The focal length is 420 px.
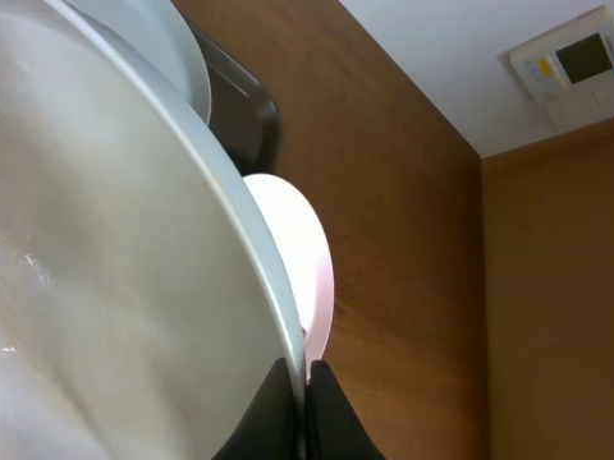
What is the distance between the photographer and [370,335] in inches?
18.65

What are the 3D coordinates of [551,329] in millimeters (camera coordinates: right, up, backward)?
(373, -151, -635)

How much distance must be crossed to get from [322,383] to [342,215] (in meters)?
0.408

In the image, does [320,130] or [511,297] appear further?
[511,297]

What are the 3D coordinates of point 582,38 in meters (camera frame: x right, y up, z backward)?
(0.378, 0.262, -0.569)

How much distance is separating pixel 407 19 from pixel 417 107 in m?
0.141

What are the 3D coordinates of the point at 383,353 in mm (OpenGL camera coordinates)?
(88, -144, -485)

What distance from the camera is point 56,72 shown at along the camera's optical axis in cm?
9.8

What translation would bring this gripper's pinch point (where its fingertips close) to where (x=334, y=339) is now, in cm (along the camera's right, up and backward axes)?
(3.0, -7.9, -33.5)

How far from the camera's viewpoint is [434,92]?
70.7cm

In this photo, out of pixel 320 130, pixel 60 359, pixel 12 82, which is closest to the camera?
pixel 12 82

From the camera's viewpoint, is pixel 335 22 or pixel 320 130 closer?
pixel 320 130

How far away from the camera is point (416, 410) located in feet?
1.672

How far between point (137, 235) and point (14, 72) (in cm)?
5.1

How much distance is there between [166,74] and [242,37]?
117 mm

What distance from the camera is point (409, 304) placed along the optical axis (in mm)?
547

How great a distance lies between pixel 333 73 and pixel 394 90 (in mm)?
152

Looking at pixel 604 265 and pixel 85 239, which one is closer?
pixel 85 239

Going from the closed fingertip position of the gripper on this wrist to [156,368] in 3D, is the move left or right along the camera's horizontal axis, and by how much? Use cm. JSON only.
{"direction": "left", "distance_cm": 4.3}

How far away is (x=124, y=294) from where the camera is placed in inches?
4.66

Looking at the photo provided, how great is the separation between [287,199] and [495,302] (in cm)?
47.6

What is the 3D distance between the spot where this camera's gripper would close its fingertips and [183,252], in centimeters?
4.2

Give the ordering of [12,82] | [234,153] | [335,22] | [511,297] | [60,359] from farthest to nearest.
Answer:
[511,297], [335,22], [234,153], [60,359], [12,82]

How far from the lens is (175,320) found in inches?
4.47

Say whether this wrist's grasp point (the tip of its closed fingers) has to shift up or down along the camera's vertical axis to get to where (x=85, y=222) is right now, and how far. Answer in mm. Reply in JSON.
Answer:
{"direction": "up", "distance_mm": 36}

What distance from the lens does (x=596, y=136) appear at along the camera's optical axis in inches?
27.26

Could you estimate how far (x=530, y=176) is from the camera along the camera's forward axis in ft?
2.443
